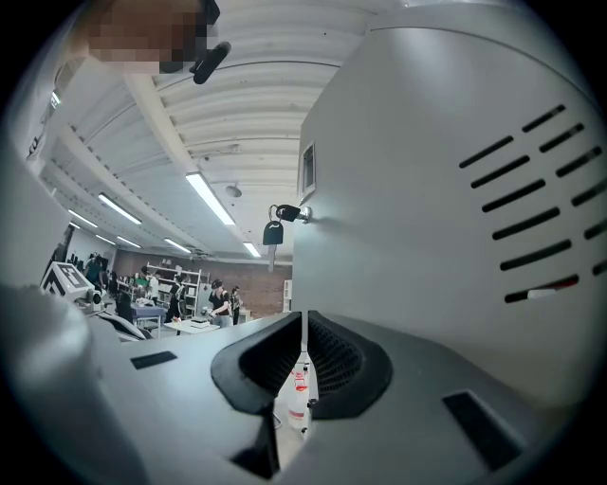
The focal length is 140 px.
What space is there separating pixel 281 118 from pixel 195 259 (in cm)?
497.0

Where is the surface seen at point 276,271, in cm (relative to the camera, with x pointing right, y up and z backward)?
(-91.1, -99.3, -471.4)

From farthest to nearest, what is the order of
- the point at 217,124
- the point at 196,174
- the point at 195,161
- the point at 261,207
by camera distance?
the point at 261,207 → the point at 195,161 → the point at 196,174 → the point at 217,124

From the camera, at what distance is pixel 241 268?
4.47 meters

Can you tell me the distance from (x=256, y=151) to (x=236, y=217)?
5.616ft

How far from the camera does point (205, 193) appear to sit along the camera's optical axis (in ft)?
5.04

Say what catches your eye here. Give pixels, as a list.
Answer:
- key (273, 230)

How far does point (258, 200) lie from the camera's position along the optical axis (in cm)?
229.8

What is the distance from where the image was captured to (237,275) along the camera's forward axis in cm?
439.5

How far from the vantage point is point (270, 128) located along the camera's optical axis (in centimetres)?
118.9

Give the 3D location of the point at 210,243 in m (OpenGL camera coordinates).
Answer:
(-3.043, -0.068, -4.204)

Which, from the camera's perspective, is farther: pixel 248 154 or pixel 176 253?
pixel 176 253

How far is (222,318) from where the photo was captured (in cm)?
218.7

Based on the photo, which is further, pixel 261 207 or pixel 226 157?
pixel 261 207

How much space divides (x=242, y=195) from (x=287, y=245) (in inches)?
87.91

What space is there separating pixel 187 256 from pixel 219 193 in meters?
3.58

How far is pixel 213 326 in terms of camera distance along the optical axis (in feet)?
6.59

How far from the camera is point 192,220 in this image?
2.88 m
